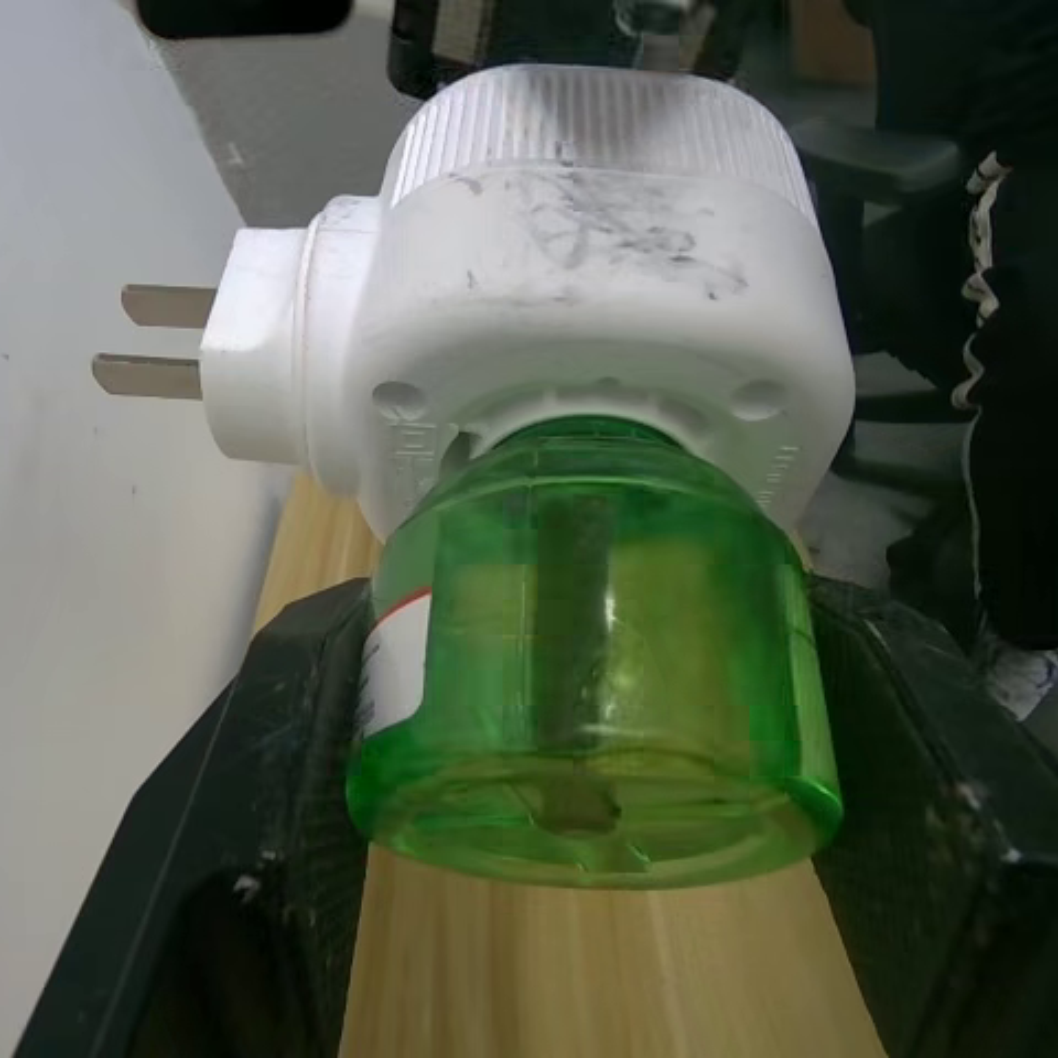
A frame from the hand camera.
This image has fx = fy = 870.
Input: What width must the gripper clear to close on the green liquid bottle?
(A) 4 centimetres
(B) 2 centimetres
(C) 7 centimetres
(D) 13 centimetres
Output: A
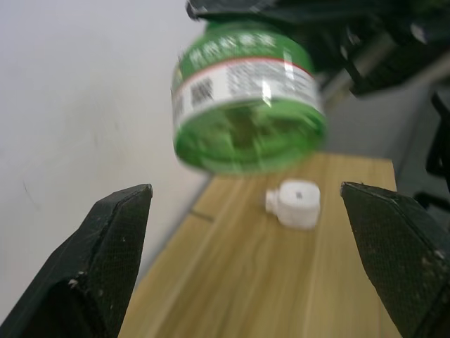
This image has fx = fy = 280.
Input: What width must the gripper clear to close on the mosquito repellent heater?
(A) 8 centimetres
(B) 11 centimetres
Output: A
